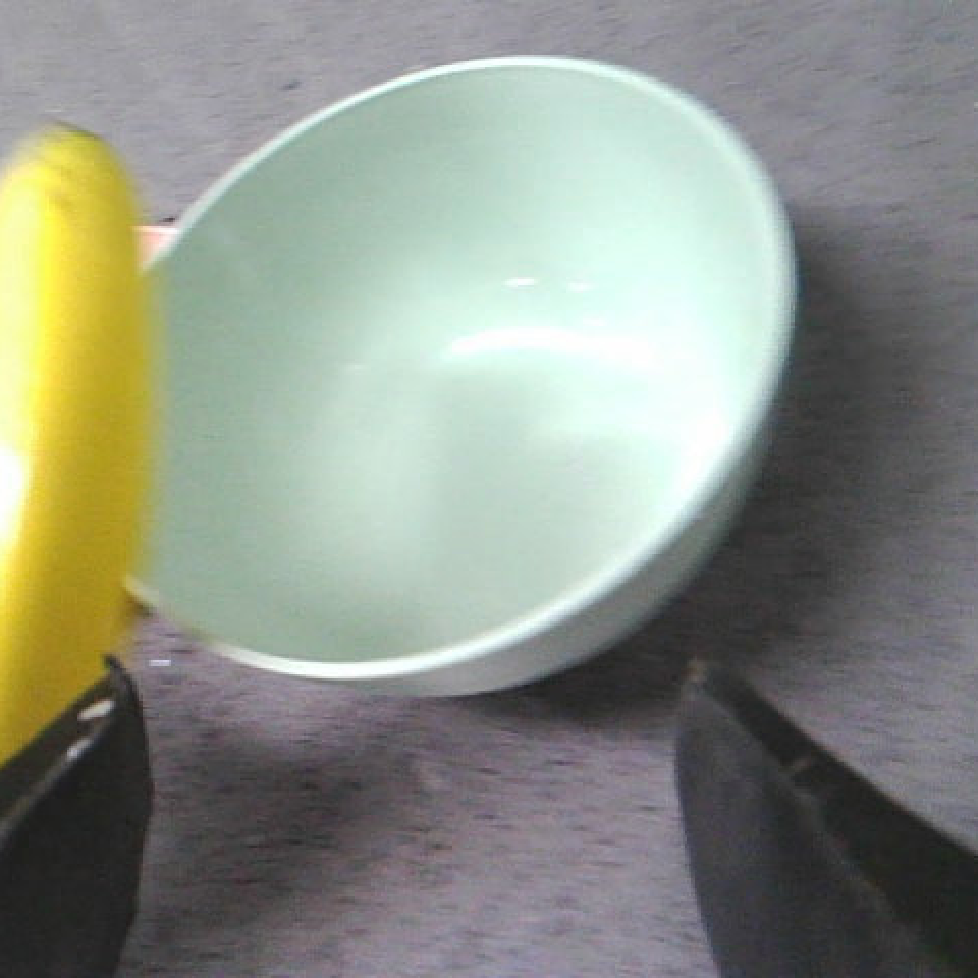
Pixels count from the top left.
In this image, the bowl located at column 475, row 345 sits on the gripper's right.
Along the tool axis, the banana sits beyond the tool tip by 8 cm.
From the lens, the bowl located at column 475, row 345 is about 36 cm away.
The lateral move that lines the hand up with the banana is 7 cm left.
